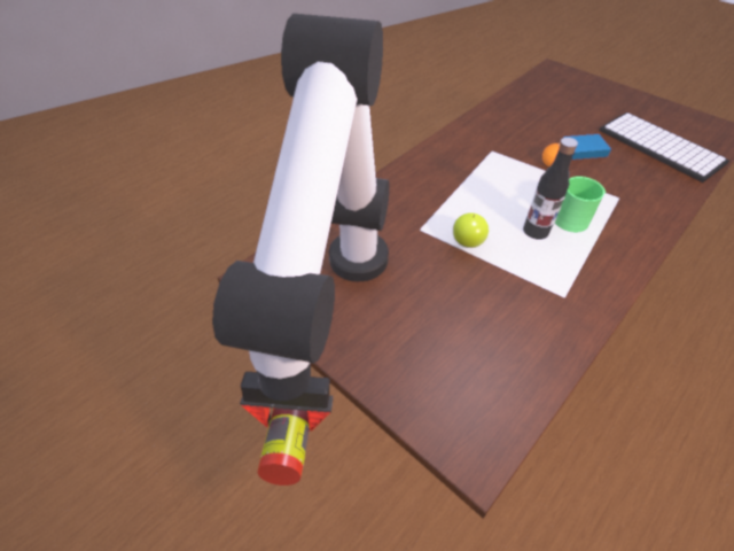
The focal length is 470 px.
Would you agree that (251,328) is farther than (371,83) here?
No

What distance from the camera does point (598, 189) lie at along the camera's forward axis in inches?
40.77

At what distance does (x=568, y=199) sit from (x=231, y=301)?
2.674 feet

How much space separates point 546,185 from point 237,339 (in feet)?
2.373

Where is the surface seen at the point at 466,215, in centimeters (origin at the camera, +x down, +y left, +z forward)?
(-12.8, -21.1, 99.7)

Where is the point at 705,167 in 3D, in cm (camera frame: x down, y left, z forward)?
(-27.6, -86.4, 119.8)

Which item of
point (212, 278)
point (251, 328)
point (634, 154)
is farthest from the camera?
point (212, 278)

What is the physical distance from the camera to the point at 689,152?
4.069 ft

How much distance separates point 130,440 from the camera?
5.005 ft

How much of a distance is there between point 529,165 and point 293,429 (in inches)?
36.94

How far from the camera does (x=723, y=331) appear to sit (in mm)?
1810

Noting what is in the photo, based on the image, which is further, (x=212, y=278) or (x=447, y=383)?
(x=212, y=278)

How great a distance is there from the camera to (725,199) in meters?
2.325

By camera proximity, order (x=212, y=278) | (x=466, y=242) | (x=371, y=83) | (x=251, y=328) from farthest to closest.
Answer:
(x=212, y=278) > (x=466, y=242) > (x=371, y=83) > (x=251, y=328)

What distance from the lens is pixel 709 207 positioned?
2285mm

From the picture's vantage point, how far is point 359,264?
3.118ft

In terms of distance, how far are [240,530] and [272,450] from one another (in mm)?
946

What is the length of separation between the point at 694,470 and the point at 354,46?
164.5 cm

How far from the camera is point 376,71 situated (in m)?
0.582

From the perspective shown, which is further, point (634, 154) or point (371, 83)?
point (634, 154)

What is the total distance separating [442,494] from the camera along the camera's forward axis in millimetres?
1419

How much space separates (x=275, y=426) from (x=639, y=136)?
124.0 cm

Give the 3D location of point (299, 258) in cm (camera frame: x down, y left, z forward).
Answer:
(-1.7, 7.0, 49.0)
